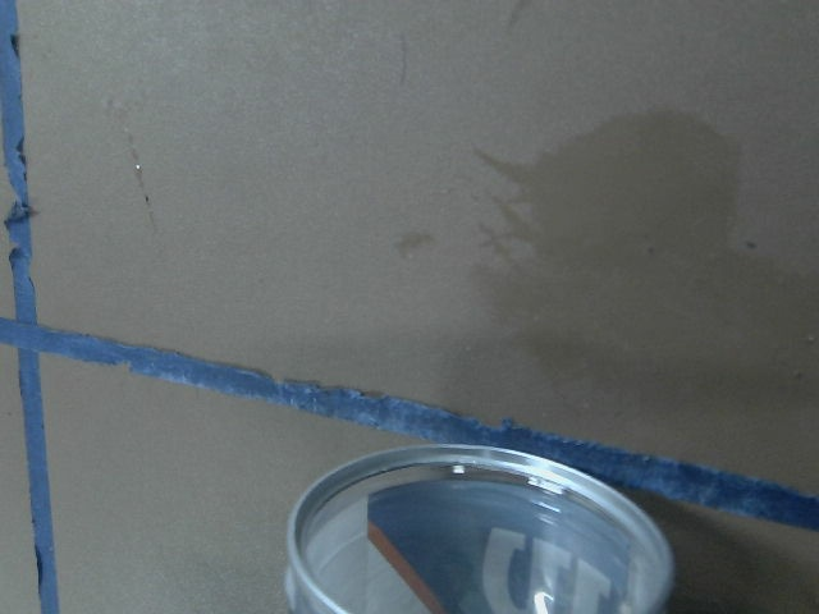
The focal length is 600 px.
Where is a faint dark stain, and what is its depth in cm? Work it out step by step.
Pixel: (632, 294)
Edges: (647, 114), (650, 402)
Apparent span = sqrt((650 - 647)^2 + (402 - 114)^2) = 288 px
Actual span ≈ 6.6 cm
Distance from the camera = focal length * actual span / apparent span = 600 * 6.6 / 288 = 13.8 cm
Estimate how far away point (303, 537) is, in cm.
14.6
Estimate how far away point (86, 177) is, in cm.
18.8
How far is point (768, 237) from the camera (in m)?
0.13
